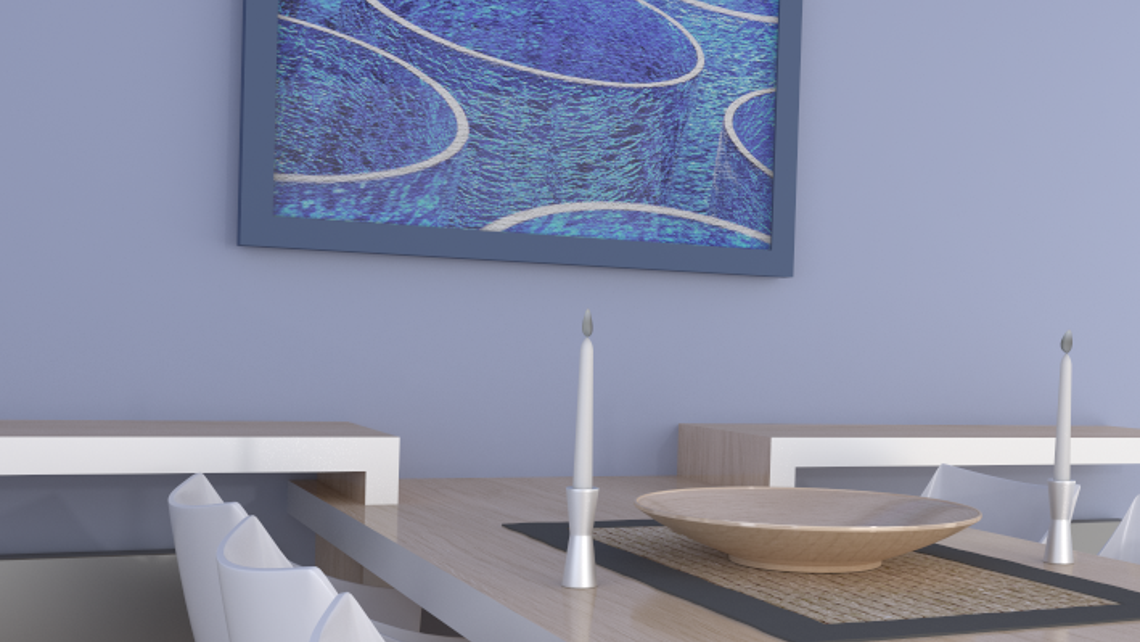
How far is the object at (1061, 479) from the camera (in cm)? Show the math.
Endpoints: (1070, 332), (1055, 564)
Actual size ~ 34.7 cm
Size in pixels = sqrt((1070 - 1055)**2 + (564 - 332)**2) = 232 px
Focal length ~ 1430 px
Depth = focal length * actual size / size in pixels = 1430 * 34.7 / 232 = 213.9 cm
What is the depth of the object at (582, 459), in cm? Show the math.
Endpoints: (584, 315), (579, 588)
Actual size ~ 34.1 cm
Size in pixels = sqrt((584 - 579)**2 + (588 - 315)**2) = 273 px
Depth = focal length * actual size / size in pixels = 1430 * 34.1 / 273 = 178.6 cm
